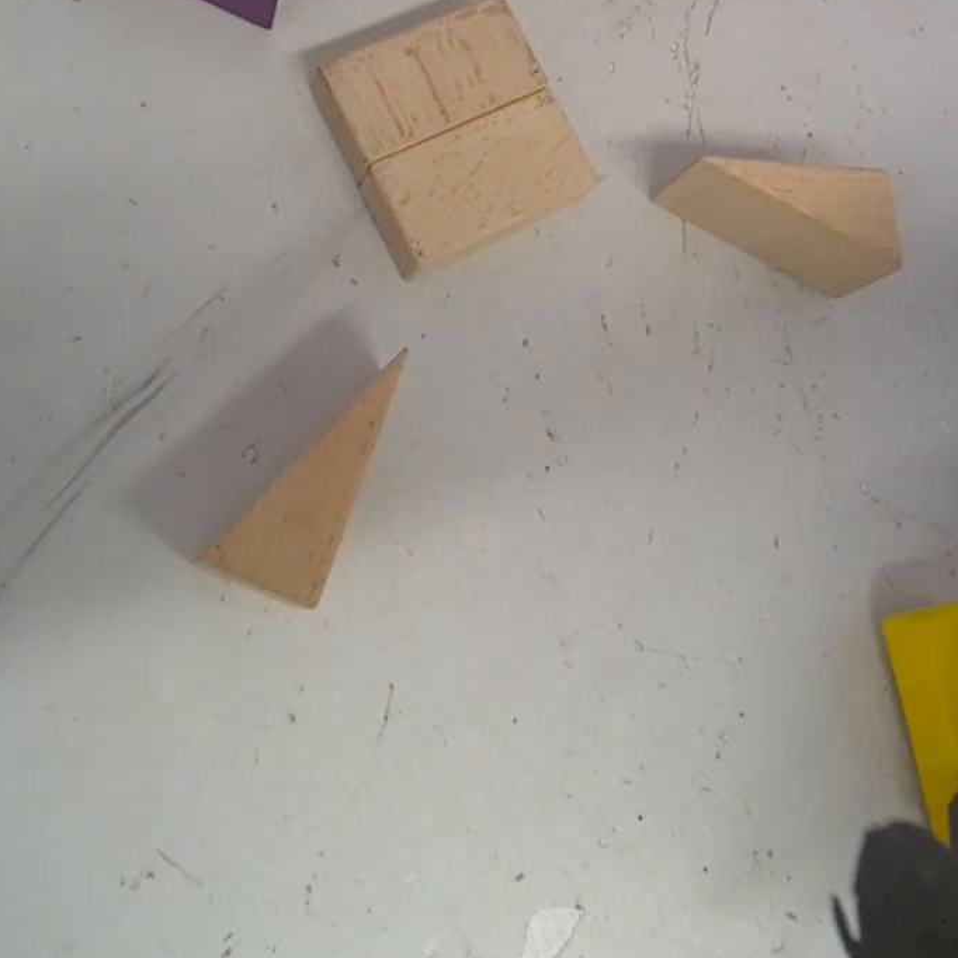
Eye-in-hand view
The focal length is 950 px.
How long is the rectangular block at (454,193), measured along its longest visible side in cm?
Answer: 6.0 cm.
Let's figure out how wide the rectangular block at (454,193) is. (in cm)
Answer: 3.0 cm.
